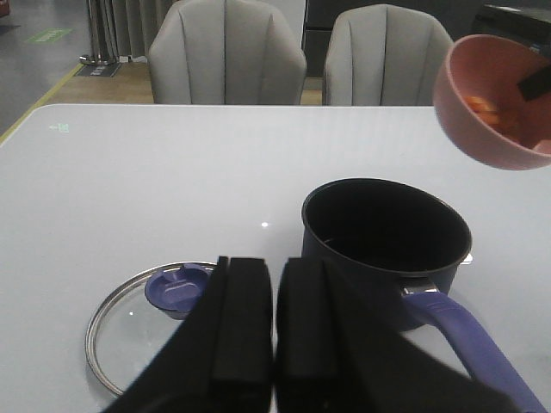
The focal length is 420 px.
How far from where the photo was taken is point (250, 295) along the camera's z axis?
0.092m

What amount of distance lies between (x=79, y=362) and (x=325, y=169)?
0.460 meters

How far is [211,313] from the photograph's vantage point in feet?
0.279

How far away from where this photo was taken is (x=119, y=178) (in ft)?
2.132

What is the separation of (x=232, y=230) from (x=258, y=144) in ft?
0.890

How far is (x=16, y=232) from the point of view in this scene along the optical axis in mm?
524

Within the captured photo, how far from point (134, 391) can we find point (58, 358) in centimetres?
37.5

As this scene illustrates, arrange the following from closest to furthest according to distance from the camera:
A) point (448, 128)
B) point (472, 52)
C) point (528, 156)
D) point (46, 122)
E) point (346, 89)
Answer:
point (528, 156), point (448, 128), point (472, 52), point (46, 122), point (346, 89)

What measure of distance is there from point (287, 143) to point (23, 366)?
546 millimetres

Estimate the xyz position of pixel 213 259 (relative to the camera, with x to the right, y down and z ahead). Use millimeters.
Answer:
(-75, 85, 499)

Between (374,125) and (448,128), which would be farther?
(374,125)

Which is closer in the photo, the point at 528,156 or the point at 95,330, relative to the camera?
the point at 528,156

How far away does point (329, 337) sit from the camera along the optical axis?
0.085 metres

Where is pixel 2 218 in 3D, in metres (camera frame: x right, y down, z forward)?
(-0.352, 0.039, 0.547)

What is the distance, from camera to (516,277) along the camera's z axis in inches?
19.72

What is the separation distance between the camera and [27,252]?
0.493 metres

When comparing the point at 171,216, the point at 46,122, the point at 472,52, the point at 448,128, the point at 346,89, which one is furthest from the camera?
the point at 346,89

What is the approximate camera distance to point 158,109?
899 mm

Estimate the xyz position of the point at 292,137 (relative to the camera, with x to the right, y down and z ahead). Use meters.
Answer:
(0.031, -0.098, 0.820)

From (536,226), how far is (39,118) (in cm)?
87.1

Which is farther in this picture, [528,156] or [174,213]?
[174,213]

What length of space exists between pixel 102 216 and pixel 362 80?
105.9 centimetres

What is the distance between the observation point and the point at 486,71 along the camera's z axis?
393mm
